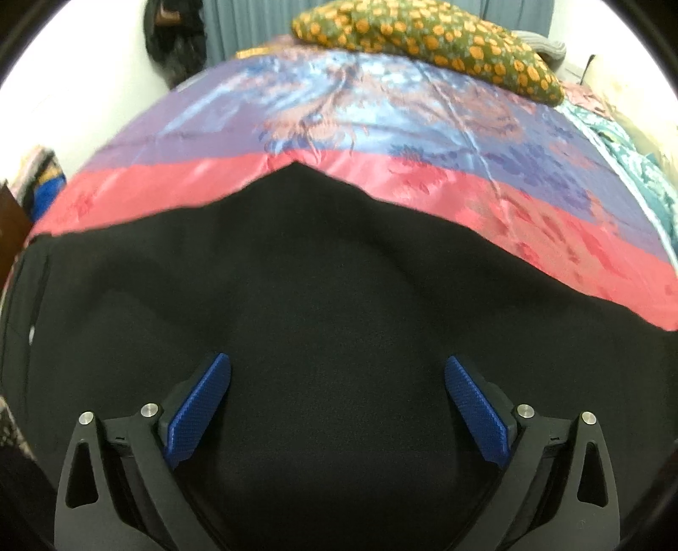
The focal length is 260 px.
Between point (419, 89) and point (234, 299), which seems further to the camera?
point (419, 89)

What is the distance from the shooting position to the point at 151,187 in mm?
204

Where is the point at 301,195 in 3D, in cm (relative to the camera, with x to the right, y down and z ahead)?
(-1.8, -4.4, 13.1)

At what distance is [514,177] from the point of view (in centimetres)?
22.0

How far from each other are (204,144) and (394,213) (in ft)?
0.808

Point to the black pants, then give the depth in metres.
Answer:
(321, 276), 0.114 metres

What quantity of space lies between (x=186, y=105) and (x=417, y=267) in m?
0.488

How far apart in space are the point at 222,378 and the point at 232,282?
46 mm

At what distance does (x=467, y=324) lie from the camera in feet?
0.348

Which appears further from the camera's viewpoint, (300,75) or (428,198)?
(300,75)

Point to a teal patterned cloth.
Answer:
(636, 161)

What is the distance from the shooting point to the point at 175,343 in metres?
0.098

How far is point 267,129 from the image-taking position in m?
0.250

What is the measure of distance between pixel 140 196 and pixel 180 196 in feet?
0.199

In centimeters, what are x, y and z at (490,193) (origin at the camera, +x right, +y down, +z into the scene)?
(13.9, -7.8, 19.5)

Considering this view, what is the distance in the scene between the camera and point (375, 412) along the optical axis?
83 millimetres

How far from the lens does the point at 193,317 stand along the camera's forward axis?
10.7cm

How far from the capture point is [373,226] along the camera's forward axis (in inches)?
4.78

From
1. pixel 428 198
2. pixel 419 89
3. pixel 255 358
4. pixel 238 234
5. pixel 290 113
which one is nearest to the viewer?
pixel 255 358
